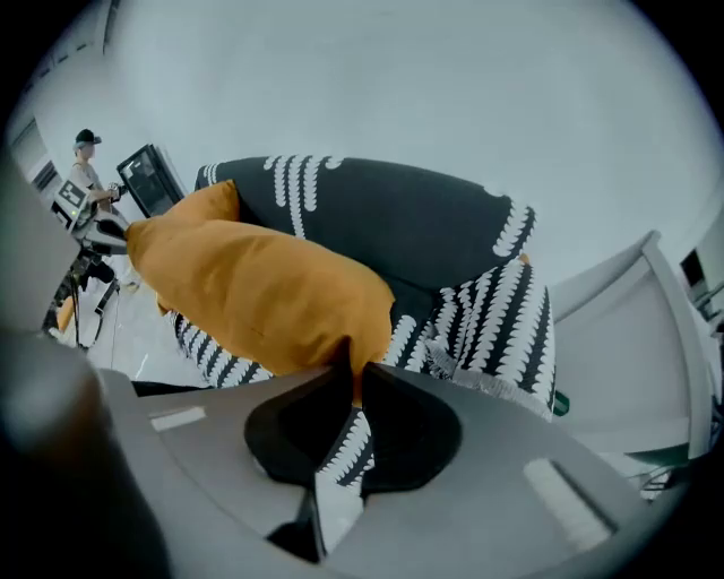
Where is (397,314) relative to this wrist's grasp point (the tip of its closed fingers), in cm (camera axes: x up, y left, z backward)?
(-2.6, -10.7, -35.2)

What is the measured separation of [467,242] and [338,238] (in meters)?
0.365

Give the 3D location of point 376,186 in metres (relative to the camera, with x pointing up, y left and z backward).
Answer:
(0.249, -0.038, -0.392)

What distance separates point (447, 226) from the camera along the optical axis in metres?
0.368

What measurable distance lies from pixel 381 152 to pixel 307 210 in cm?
28.6

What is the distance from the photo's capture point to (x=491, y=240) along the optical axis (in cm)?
33.3

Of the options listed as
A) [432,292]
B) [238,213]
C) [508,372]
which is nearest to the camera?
[508,372]

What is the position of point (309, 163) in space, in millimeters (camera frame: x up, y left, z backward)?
(358, 150, -428)

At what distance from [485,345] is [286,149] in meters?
0.786

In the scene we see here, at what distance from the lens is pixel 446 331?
413 mm

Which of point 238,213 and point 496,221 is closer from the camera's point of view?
point 496,221

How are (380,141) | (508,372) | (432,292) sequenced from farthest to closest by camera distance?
(432,292)
(380,141)
(508,372)

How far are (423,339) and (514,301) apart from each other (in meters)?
0.224

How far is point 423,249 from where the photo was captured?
42.7 centimetres

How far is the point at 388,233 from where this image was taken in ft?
1.462

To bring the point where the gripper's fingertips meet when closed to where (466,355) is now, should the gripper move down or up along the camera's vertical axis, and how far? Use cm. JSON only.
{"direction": "down", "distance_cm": 9.7}

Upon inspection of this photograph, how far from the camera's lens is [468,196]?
321mm

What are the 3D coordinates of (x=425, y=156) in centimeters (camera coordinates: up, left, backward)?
(31.0, -15.6, -34.0)

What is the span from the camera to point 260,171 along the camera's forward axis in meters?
0.499

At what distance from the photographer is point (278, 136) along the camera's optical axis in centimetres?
43.5

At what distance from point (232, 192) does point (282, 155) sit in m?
0.287

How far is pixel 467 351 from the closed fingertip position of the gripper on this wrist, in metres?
0.338

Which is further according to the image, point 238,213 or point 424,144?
point 238,213

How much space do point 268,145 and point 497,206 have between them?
29.07 inches

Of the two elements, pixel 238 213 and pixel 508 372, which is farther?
pixel 238 213

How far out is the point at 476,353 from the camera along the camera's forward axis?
0.295 m

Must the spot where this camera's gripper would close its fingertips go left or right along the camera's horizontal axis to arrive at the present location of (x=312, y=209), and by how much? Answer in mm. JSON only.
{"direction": "left", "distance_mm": 144}
